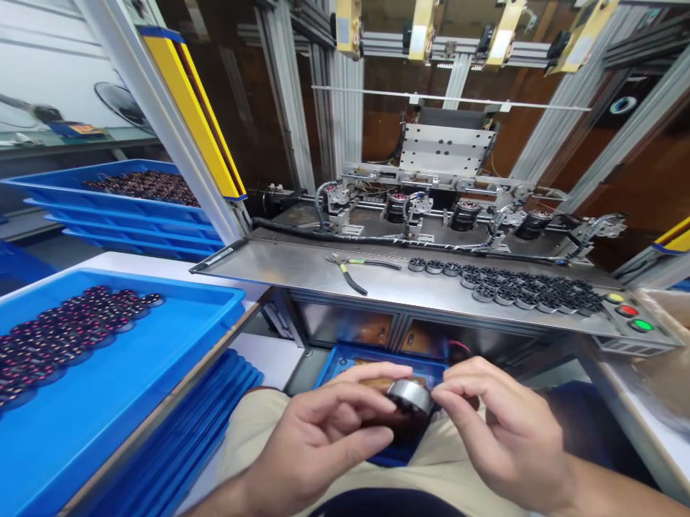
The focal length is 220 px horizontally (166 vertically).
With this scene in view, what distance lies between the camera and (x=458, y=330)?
3.269 ft

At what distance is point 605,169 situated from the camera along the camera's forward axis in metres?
0.557

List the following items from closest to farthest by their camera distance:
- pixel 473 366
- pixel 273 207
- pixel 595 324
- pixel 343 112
pixel 473 366
pixel 595 324
pixel 273 207
pixel 343 112

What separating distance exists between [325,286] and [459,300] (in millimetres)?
245

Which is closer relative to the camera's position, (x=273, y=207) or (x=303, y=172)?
(x=273, y=207)

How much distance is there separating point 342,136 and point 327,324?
118.2cm

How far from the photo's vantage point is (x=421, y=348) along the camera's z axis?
117.5cm

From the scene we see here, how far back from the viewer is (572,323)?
328mm

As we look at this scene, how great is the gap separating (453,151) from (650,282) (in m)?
0.630

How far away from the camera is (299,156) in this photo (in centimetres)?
81.8

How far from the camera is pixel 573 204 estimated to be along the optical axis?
2.091 feet

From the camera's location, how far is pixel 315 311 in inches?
40.25

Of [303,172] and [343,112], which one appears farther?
[343,112]

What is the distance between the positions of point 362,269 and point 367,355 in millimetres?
814

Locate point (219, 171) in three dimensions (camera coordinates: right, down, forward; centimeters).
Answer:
(-21.2, -20.2, 44.3)

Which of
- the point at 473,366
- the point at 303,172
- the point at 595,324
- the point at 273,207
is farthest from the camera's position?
the point at 303,172

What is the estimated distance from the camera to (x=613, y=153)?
1.731 ft

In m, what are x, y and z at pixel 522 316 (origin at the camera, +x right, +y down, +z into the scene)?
(0.308, 0.134, 0.338)

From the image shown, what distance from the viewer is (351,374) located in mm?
194

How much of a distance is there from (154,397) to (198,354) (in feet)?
0.261

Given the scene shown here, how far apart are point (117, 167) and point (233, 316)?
943 mm

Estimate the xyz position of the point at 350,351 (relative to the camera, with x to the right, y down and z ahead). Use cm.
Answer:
(3.2, 57.7, 105.5)
